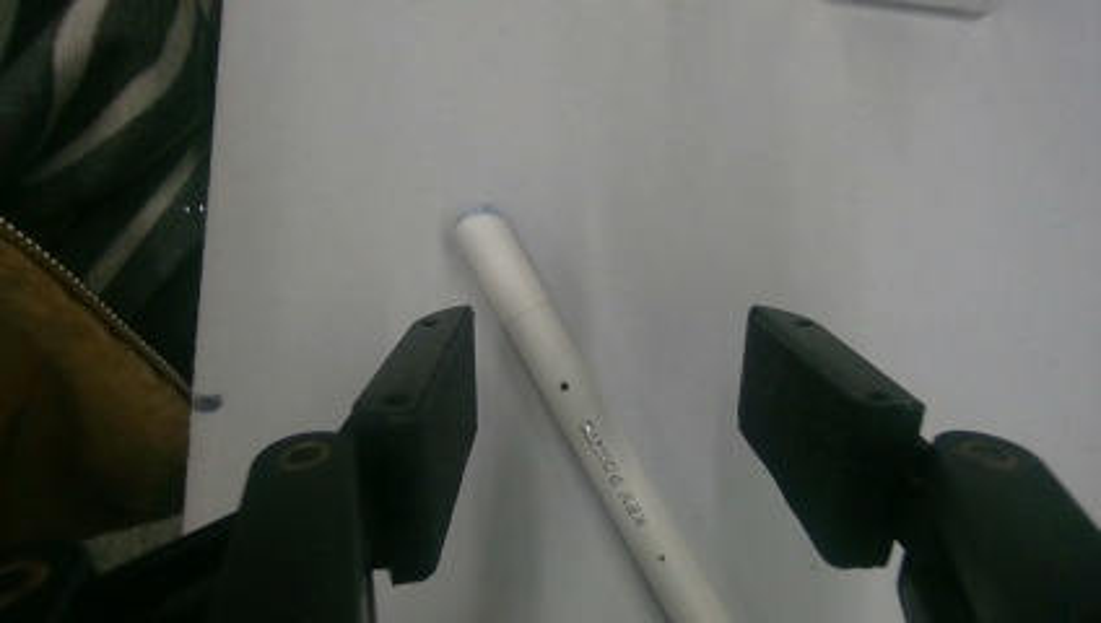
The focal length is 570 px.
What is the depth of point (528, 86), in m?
0.149
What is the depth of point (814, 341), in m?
0.087
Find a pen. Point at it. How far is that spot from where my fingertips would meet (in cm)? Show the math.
Where the fingertips would meet: pixel (594, 344), depth ≈ 11.2 cm
Pen: pixel (572, 401), depth ≈ 13.4 cm
Forward = object depth − fingertip depth = 13.4 − 11.2 = 2.2 cm
Right of the fingertips ≈ -0.3 cm
Down from the fingertips ≈ 1.5 cm
Distance = √(forward² + right² + down²) = √(2.2² + (-0.3)² + 1.5²) = 2.7 cm
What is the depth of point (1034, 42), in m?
0.174
